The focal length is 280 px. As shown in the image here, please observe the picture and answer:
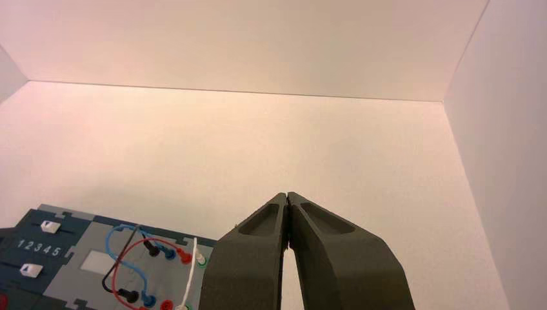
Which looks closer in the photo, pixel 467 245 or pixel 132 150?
pixel 467 245

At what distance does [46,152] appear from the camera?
24.14 inches

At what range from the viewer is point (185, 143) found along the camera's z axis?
600 millimetres

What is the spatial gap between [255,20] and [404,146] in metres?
0.399

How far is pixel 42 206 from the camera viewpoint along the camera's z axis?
1.371 feet

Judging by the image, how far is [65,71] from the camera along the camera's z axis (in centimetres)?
75.1

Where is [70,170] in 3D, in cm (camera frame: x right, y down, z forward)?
(-42.5, 3.7, 57.4)

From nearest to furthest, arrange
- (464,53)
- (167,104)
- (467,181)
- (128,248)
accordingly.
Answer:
(128,248) → (467,181) → (464,53) → (167,104)

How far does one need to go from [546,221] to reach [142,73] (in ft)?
2.717

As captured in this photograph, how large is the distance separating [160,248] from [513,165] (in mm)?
511

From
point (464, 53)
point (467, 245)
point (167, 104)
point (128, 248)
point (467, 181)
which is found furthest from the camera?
point (167, 104)

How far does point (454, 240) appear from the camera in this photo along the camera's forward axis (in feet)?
1.404

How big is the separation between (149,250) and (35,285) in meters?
0.143

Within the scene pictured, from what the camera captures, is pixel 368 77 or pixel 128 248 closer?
pixel 128 248

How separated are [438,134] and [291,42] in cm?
36.3

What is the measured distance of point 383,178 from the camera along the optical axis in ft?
1.673

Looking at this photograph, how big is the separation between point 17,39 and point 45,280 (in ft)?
2.235

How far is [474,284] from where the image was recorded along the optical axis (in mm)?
387

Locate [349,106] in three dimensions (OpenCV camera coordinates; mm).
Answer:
(182, -109, 641)

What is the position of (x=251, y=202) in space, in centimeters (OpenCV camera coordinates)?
(-3.7, 8.9, 49.7)

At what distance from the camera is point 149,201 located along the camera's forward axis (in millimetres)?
512

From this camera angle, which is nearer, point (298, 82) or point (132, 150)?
point (132, 150)

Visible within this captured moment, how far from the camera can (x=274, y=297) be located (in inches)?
2.73
